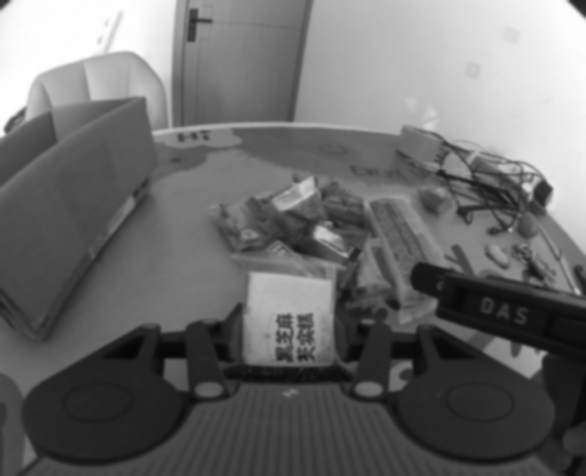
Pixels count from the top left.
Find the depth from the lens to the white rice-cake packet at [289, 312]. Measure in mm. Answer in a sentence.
I'd estimate 127 mm.

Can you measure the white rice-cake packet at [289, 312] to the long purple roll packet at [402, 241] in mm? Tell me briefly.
Around 125 mm.

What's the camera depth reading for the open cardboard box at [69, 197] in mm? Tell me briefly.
127 mm or so.

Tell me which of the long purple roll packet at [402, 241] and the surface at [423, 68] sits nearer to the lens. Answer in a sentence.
The long purple roll packet at [402, 241] is closest.

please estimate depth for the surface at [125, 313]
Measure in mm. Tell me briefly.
Around 151 mm.

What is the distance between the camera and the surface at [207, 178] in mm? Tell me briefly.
Close to 287 mm.

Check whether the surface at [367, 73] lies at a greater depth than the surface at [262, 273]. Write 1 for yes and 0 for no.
1

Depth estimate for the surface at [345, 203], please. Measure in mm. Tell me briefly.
Roughly 229 mm.

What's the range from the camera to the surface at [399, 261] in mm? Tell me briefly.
Estimated at 194 mm.

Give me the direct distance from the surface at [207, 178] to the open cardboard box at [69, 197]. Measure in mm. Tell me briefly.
~172 mm

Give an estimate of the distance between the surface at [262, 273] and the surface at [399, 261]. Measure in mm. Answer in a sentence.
I get 113 mm.

